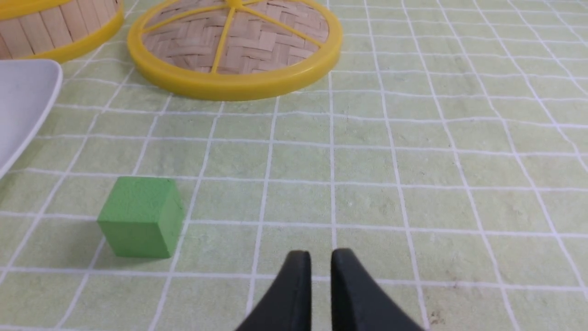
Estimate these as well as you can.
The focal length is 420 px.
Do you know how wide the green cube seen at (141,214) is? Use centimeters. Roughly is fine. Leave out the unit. 5
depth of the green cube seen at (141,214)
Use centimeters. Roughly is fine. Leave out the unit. 23
